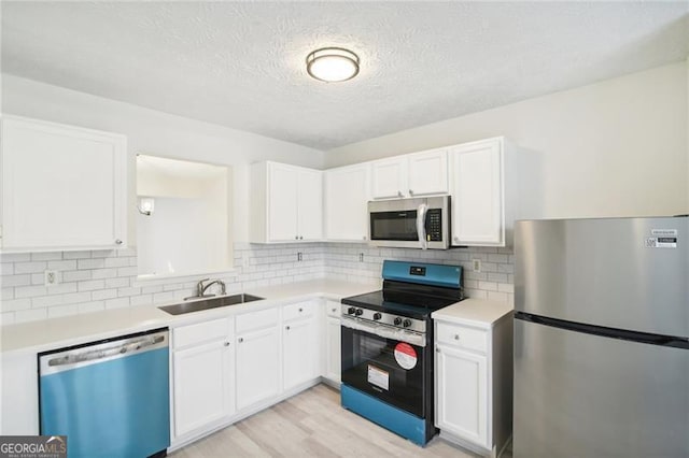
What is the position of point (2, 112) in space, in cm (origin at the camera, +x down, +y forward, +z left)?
(-76, 210, 221)

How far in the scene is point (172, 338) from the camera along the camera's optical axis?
223cm

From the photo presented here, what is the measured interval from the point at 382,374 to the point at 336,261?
1.72m

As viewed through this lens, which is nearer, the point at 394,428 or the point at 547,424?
the point at 547,424

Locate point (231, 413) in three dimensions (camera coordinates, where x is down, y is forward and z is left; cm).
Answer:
(145, 255, 88)

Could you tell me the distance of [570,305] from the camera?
1793 mm

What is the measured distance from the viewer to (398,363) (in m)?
2.46

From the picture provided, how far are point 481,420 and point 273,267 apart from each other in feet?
7.81

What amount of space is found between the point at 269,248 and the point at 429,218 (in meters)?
1.78

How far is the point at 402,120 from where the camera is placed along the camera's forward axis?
10.0ft

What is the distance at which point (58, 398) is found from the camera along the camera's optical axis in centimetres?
179

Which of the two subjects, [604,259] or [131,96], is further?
[131,96]

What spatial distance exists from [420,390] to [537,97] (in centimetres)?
238

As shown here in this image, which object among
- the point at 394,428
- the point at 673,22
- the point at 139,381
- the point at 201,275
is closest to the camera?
the point at 673,22

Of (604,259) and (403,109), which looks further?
(403,109)

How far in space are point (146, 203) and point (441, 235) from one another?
381 cm

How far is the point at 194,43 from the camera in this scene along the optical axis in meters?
1.74

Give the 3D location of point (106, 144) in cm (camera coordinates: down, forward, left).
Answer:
(-57, 219, 161)

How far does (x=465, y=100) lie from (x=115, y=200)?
105 inches

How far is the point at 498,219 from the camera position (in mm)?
2377

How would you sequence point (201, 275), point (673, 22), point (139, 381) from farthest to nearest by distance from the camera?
point (201, 275)
point (139, 381)
point (673, 22)

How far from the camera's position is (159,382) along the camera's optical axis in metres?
2.17

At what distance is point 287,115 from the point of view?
2.86m
